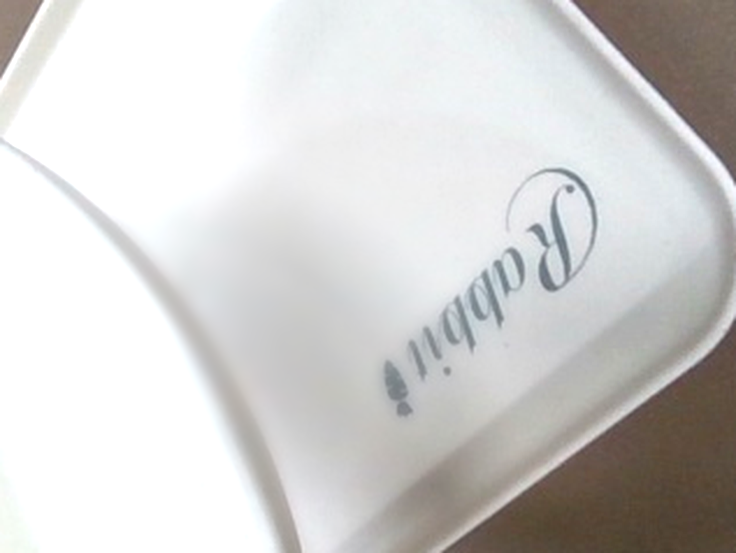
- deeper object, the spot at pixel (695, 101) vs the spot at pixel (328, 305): the spot at pixel (328, 305)
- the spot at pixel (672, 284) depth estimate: 8.7 inches
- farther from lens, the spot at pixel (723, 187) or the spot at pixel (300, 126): the spot at pixel (300, 126)
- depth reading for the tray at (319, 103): 10.5 inches
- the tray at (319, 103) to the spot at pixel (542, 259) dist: 3.2 inches
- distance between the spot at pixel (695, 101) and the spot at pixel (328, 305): 4.7 inches
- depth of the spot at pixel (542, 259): 9.4 inches
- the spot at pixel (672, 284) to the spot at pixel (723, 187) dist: 1.1 inches
